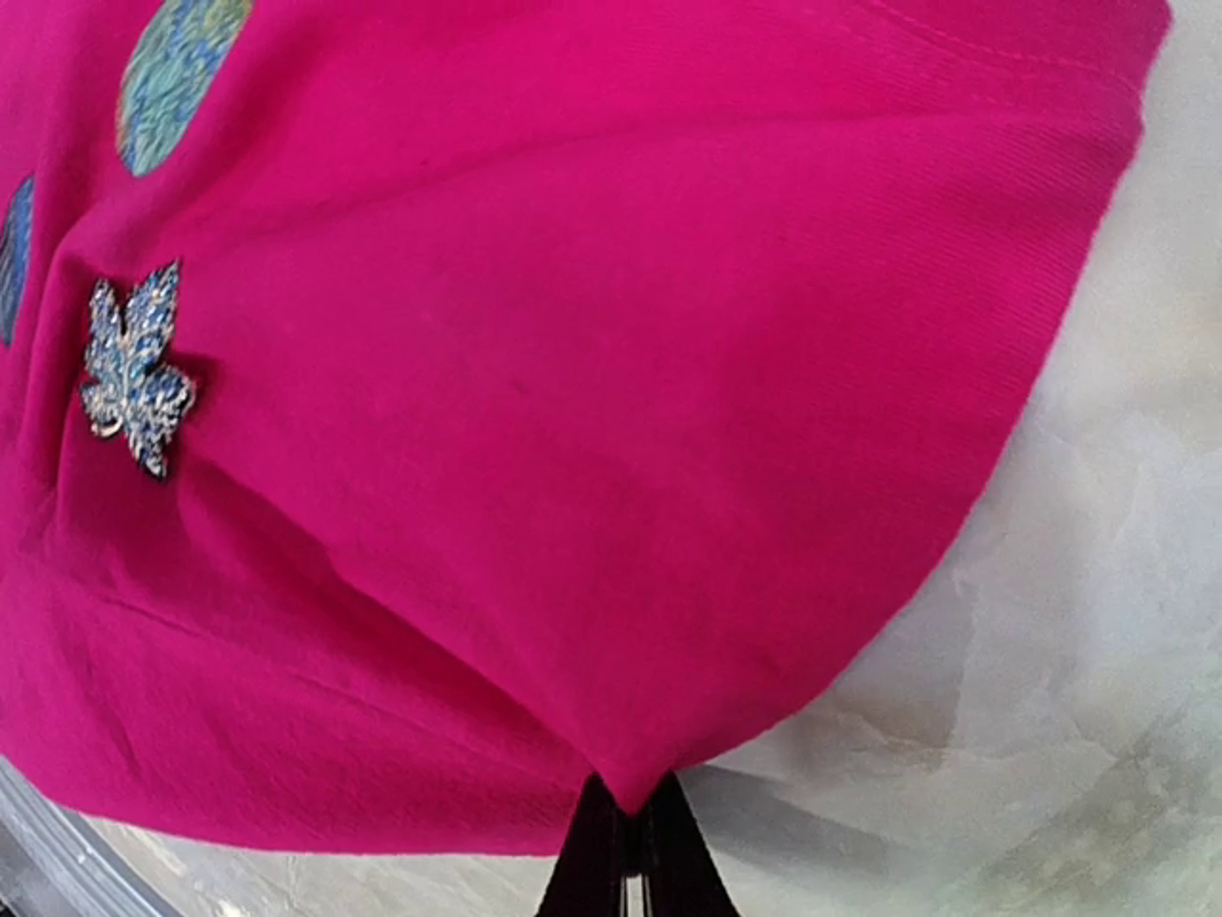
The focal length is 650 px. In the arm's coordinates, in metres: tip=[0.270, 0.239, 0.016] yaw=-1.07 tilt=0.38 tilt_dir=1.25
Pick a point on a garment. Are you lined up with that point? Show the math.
Garment: at (613, 335)
Going straight down, the gripper lands at: (624, 791)
Gap right in the picture ≈ 0.002 m
Gap up in the picture ≈ 0.070 m
Picture right, in the arm's axes = (cos(yaw), sin(yaw)) = (cos(-1.07), sin(-1.07)) = (0.480, -0.877)
Picture up, in the arm's axes = (-sin(yaw), cos(yaw)) = (0.877, 0.480)
Move = gap right × picture right + gap up × picture up = 0.002 × (0.480, -0.877) + 0.070 × (0.877, 0.480) = (0.062, 0.032) m
New position = tip + move = (0.270, 0.239) + (0.062, 0.032) = (0.332, 0.271) m
Distance to move = √(0.062² + 0.032²) = 0.070 m
Lined up (within 0.02 m)? 0.070 ≥ 0.02, so no
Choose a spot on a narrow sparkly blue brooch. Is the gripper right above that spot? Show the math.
Narrow sparkly blue brooch: at (138, 396)
Going straight down, the gripper lands at: (624, 791)
Gap right in the picture ≈ -0.092 m
Gap up in the picture ≈ 0.065 m
Picture right, in the arm's axes = (cos(yaw), sin(yaw)) = (cos(-1.07), sin(-1.07)) = (0.480, -0.877)
Picture up, in the arm's axes = (-sin(yaw), cos(yaw)) = (0.877, 0.480)
Move = gap right × picture right + gap up × picture up = -0.092 × (0.480, -0.877) + 0.065 × (0.877, 0.480) = (0.013, 0.112) m
New position = tip + move = (0.270, 0.239) + (0.013, 0.112) = (0.283, 0.351) m
Distance to move = √(0.013² + 0.112²) = 0.113 m
Lined up (within 0.02 m)? 0.113 ≥ 0.02, so no
